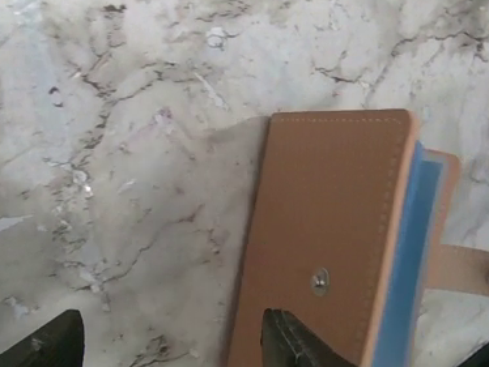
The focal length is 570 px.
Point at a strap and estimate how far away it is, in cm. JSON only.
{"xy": [462, 271], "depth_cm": 24.5}
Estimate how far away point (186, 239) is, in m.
0.201
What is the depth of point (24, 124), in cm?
15.8
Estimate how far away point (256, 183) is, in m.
0.215
